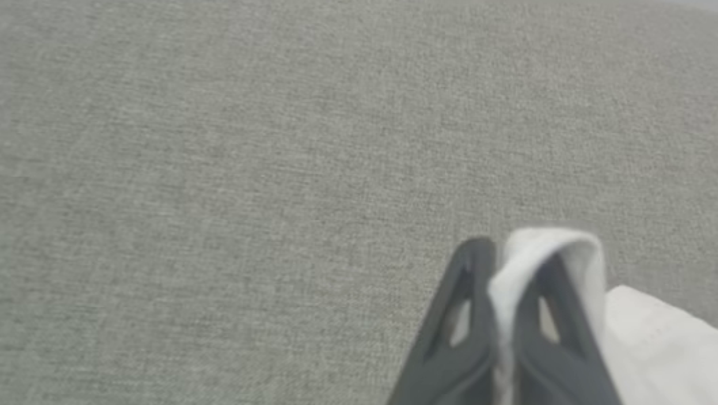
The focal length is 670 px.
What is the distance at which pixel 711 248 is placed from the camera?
0.22 meters

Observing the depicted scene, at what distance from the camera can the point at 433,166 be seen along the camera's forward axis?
0.24 meters

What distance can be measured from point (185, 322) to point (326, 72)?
0.12 m

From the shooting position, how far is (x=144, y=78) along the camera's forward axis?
0.875 ft

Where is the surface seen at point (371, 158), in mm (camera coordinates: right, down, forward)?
(5, -16, 244)

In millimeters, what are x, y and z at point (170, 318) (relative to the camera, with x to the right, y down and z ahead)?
(-50, 31, 196)

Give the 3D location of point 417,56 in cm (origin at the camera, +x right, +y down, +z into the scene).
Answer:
(2.5, -6.5, 29.6)

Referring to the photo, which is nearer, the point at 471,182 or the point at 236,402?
the point at 236,402

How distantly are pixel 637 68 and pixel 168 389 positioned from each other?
0.820ft

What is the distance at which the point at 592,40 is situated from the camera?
0.33 meters

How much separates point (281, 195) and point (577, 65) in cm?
16.0

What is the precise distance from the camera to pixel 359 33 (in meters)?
0.30

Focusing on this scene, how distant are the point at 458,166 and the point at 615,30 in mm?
161

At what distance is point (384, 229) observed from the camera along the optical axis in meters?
0.22

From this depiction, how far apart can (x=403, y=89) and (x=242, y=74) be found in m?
0.06

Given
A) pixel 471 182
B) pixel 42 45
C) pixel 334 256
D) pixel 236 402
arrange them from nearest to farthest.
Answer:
pixel 236 402 → pixel 334 256 → pixel 471 182 → pixel 42 45

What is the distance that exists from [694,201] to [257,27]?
19.6 cm

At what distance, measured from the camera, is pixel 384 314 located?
198 mm

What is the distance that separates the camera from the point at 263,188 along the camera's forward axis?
0.23 metres

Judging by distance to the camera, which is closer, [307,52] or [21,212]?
[21,212]

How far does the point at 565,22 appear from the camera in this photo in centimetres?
34.0

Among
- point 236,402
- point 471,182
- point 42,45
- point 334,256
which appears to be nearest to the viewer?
point 236,402

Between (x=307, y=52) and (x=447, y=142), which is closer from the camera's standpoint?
(x=447, y=142)
